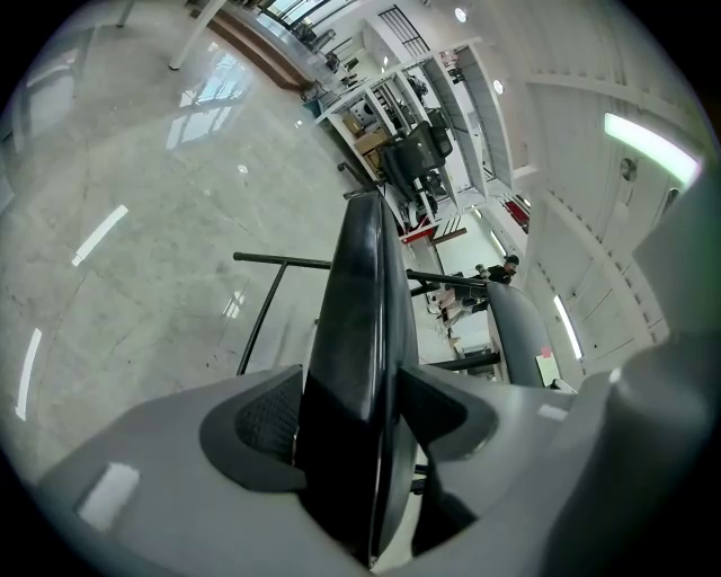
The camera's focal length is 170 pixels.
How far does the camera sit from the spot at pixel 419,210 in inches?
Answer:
It's about 94.8 inches away.
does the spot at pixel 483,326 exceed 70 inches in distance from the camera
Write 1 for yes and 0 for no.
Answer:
1
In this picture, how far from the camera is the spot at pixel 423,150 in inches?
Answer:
Maybe 54.9 inches.
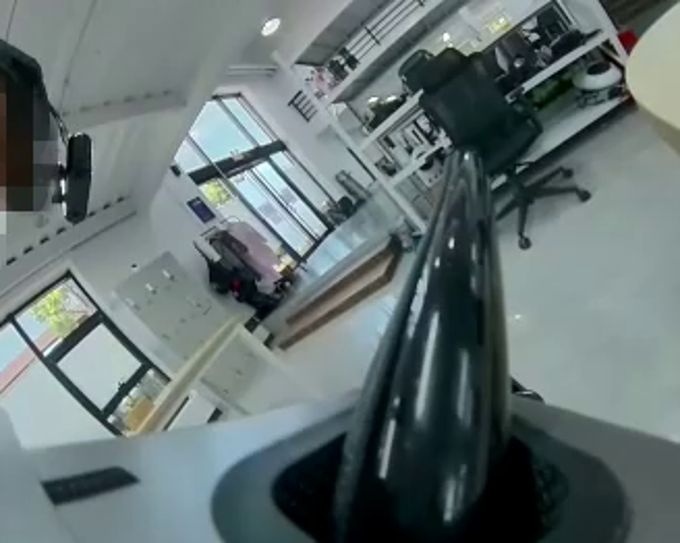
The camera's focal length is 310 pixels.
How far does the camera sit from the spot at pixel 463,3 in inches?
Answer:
It's about 70.3 inches away.
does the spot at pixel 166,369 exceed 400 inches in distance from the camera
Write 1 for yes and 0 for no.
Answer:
0
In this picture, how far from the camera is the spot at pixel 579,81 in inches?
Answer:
Maybe 59.3 inches.
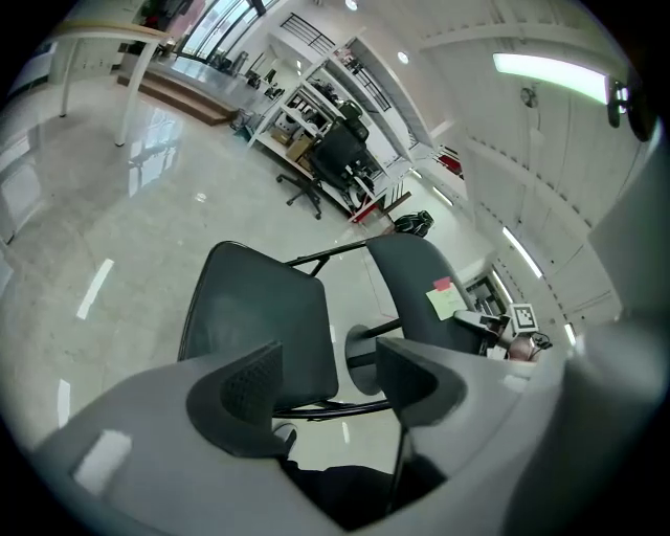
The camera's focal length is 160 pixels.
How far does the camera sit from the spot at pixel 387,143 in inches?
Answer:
It's about 89.5 inches away.
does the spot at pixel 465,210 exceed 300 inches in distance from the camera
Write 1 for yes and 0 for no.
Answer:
0
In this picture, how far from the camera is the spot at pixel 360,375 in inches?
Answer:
Maybe 39.3 inches.
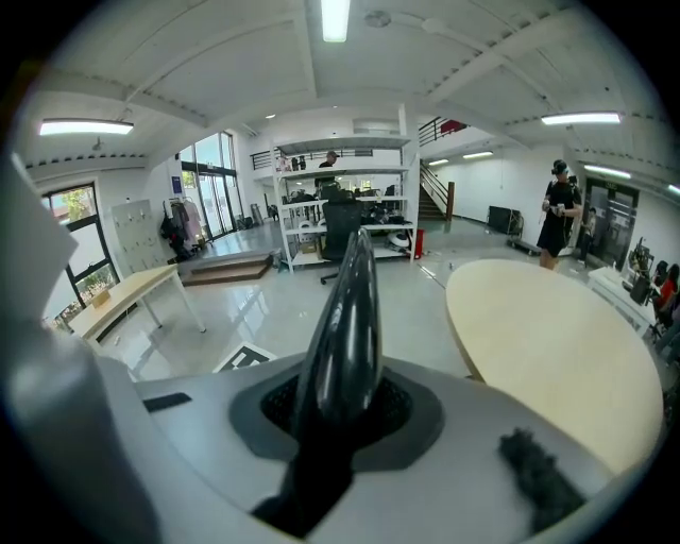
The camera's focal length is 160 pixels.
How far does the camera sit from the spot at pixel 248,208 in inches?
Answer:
It's about 260.8 inches away.
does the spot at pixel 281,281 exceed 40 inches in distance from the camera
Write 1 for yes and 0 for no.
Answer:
1
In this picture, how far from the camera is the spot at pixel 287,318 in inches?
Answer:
Maybe 60.1 inches.
